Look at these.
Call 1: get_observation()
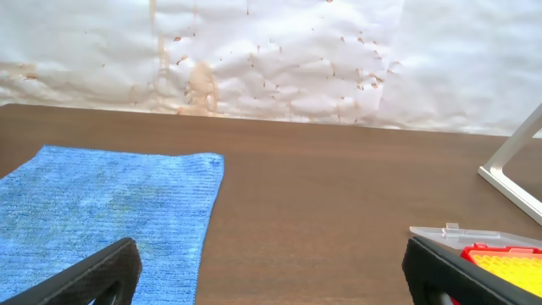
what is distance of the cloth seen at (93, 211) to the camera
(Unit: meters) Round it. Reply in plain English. In this image, the depth of the cloth seen at (93, 211) is roughly 0.34 m.
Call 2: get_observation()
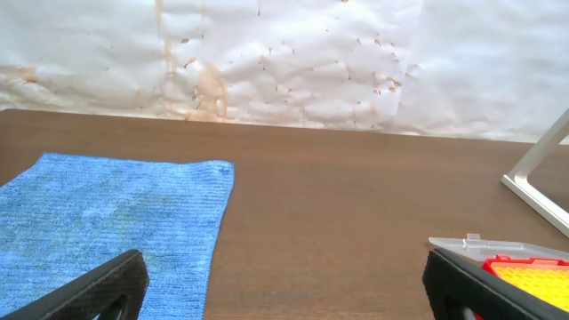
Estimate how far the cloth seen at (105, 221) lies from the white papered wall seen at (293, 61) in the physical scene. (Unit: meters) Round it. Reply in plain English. The vector from the white papered wall seen at (293, 61) to the cloth seen at (105, 221) has a length of 0.43 m.
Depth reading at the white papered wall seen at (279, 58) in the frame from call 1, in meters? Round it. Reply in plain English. The white papered wall seen at (279, 58) in the frame from call 1 is at a depth of 0.57 m.
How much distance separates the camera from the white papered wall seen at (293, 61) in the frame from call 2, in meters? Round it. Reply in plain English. Judging by eye, the white papered wall seen at (293, 61) in the frame from call 2 is 0.57 m from the camera.
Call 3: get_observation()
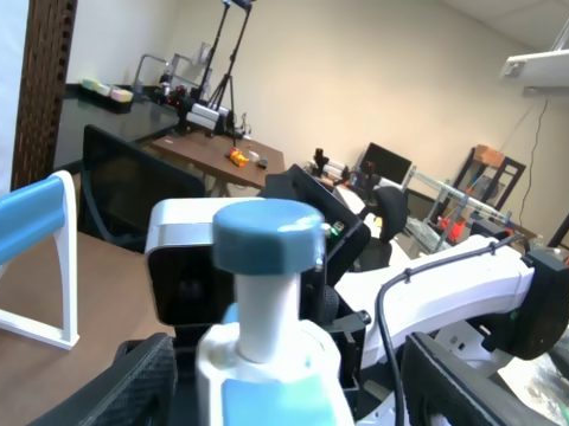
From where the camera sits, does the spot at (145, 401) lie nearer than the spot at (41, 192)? Yes.
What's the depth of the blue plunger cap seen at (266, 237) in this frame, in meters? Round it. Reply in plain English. The blue plunger cap seen at (266, 237) appears at a camera distance of 0.06 m.
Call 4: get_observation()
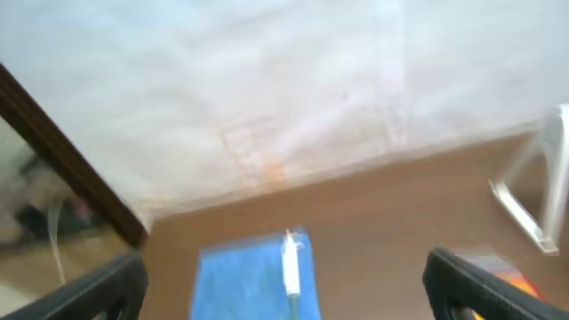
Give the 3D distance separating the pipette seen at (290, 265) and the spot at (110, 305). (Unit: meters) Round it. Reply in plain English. The distance from the pipette seen at (290, 265) to the spot at (110, 305) is 0.61 m.
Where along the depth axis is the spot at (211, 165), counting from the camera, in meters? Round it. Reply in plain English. Looking through the camera, the spot at (211, 165) is about 0.84 m away.
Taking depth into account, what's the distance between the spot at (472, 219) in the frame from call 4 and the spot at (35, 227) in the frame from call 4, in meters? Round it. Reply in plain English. The actual distance between the spot at (472, 219) in the frame from call 4 and the spot at (35, 227) in the frame from call 4 is close to 1.43 m.
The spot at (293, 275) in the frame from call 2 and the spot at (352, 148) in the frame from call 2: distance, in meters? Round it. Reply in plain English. The distance separating the spot at (293, 275) in the frame from call 2 and the spot at (352, 148) in the frame from call 2 is roughly 0.32 m.
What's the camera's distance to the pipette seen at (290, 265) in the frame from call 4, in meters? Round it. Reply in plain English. The camera depth at the pipette seen at (290, 265) in the frame from call 4 is 0.66 m.
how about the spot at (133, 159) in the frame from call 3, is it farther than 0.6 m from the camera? Yes.
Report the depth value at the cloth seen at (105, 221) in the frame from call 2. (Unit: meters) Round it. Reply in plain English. Along the camera's viewing axis, the cloth seen at (105, 221) in the frame from call 2 is 0.34 m out.
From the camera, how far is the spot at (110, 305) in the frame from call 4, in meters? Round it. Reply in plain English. The estimated depth of the spot at (110, 305) in the frame from call 4 from the camera is 0.08 m.
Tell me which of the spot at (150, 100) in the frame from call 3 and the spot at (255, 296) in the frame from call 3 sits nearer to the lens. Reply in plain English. From the camera's viewpoint, the closer of the spot at (150, 100) in the frame from call 3 and the spot at (255, 296) in the frame from call 3 is the spot at (255, 296) in the frame from call 3.
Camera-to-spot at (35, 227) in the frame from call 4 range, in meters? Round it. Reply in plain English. The photo places the spot at (35, 227) in the frame from call 4 at a depth of 1.08 m.
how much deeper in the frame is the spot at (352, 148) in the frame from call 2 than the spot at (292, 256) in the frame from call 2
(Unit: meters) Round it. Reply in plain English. The spot at (352, 148) in the frame from call 2 is farther from the camera than the spot at (292, 256) in the frame from call 2 by 0.24 m.
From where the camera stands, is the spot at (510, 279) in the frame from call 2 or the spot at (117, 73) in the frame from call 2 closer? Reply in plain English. In the depth comparison of the spot at (510, 279) in the frame from call 2 and the spot at (117, 73) in the frame from call 2, the closer one is the spot at (510, 279) in the frame from call 2.
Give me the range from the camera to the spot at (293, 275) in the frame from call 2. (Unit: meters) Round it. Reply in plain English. Along the camera's viewing axis, the spot at (293, 275) in the frame from call 2 is 0.30 m out.
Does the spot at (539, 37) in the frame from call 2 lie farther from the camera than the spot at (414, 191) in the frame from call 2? Yes.
